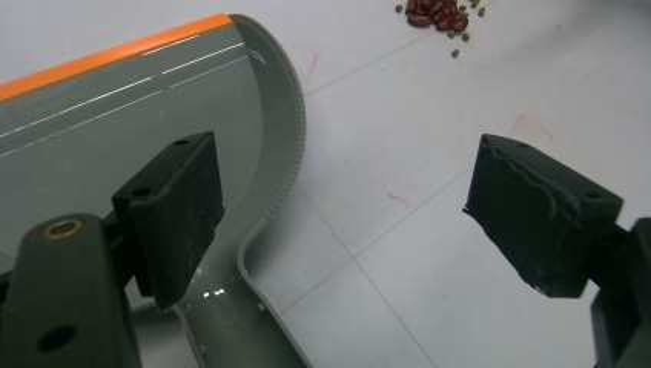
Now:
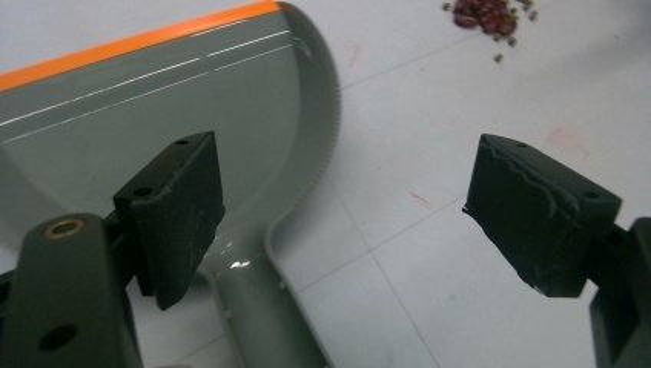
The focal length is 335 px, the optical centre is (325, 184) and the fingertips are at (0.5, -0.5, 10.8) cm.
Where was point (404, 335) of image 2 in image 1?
[399, 343]
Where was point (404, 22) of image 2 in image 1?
[359, 26]
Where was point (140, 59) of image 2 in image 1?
[89, 81]
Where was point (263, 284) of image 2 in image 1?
[240, 310]
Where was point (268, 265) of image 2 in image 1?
[244, 287]
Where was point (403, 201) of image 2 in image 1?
[380, 203]
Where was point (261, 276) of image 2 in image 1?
[237, 301]
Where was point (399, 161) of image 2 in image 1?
[372, 163]
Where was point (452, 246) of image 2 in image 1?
[437, 243]
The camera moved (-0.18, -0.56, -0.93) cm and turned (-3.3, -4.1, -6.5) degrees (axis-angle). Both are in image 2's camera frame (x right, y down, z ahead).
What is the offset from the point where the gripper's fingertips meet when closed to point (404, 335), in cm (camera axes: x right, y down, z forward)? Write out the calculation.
In image 1: (399, 343)
Lens distortion: small
With the camera's turn undone = (399, 343) rotated by (3.3, 4.1, 6.5) degrees = (405, 331)
Disparity in y = 331 - 335 = -4 px, too small to triangulate
Depth by eye ≈ 15.9 cm
Right of the camera = (x - centre x) × depth / focal length = (404 - 325) × 15.9 / 335 = 3.7 cm
Down from the camera = (y - centre y) × depth / focal length = (335 - 184) × 15.9 / 335 = 7.2 cm
Offset = (right, down, depth) - fingertips = (3.7, 7.2, 15.9) - (0.5, -0.5, 10.8) = (3.2, 7.7, 5.1) cm
Would closing now pinch that exact spot? no
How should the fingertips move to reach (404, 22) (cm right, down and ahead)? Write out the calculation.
In image 1: (359, 26)
Lens distortion: small
With the camera's turn undone = (359, 26) rotated by (3.3, 4.1, 6.5) degrees = (404, 6)
Disparity in y = 6 - 22 = -16 px
Pixels from centre = 6 - 184 = -178 px
Depth = (focal length × move down - pixels from centre × move ahead) / disparity = (335 × (-0.56) - (-178) × (-0.93)) / (-16) = (-187.6 - 165.54) / (-16) = -353.14 / (-16) = 22.1 cm
Right of the camera = (x - centre x) × depth / focal length = (404 - 325) × 22.1 / 335 = 5.2 cm
Down from the camera = (y - centre y) × depth / focal length = (22 - 184) × 22.1 / 335 = -10.7 cm
Offset = (right, down, depth) - fingertips = (5.2, -10.7, 22.1) - (0.5, -0.5, 10.8) = (4.7, -10.2, 11.3) cm
Would closing now pinch that exact spot? no
